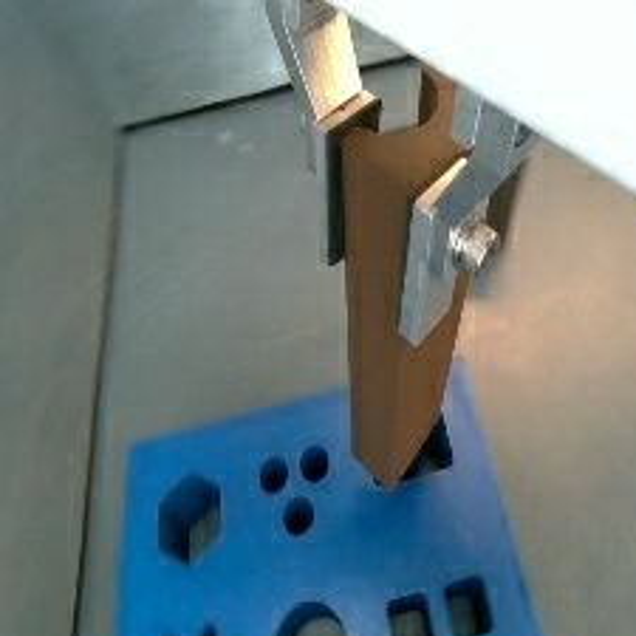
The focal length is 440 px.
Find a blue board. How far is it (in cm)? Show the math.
Pixel: (241, 532)
Edge pixels: (125, 542), (513, 542)
Span in the image = 513 - 125 = 388 px
Actual span: about 23.0 cm
Distance = focal length * actual span / span in the image = 440 * 23.0 / 388 = 26.1 cm
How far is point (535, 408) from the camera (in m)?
0.337
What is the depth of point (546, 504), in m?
0.308
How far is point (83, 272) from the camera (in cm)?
39.5
